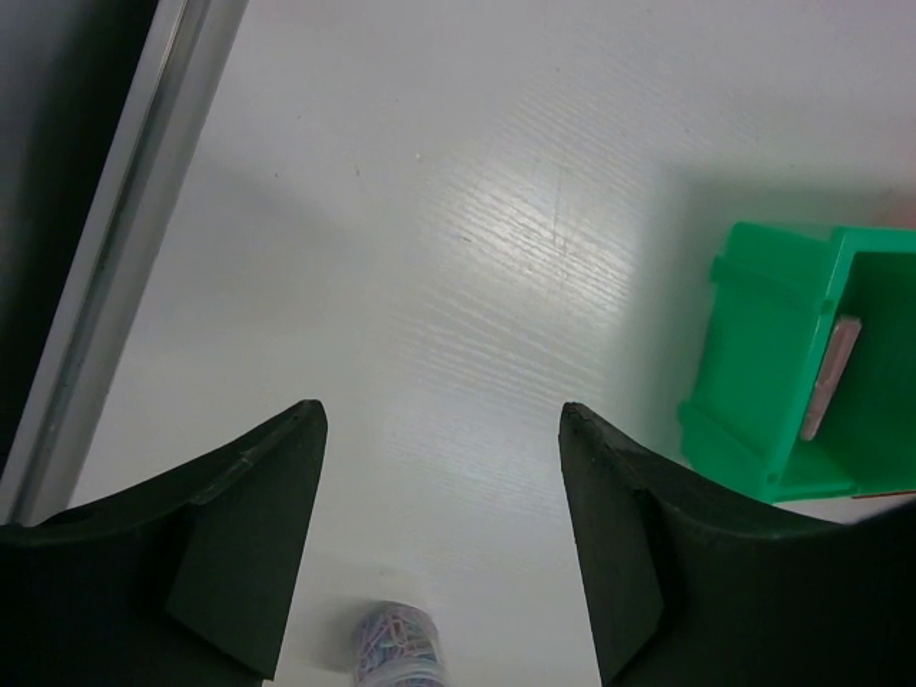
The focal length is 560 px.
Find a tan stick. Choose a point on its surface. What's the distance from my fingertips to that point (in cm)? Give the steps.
Where the fingertips would meet: pixel (439, 412), depth ≈ 14.9 cm
Tan stick: pixel (830, 375), depth ≈ 33.1 cm
Forward = object depth - fingertip depth = 33.1 - 14.9 = 18.2 cm
Right of the fingertips ≈ 22.7 cm
Down from the fingertips ≈ -0.2 cm
Straight-line distance = √(forward² + right² + down²) = √(18.2² + 22.7² + (-0.2)²) = 29.1 cm
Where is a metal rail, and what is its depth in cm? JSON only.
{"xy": [130, 244], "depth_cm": 24.3}
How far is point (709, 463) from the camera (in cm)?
31.2
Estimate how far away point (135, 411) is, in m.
0.265
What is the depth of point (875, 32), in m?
0.283
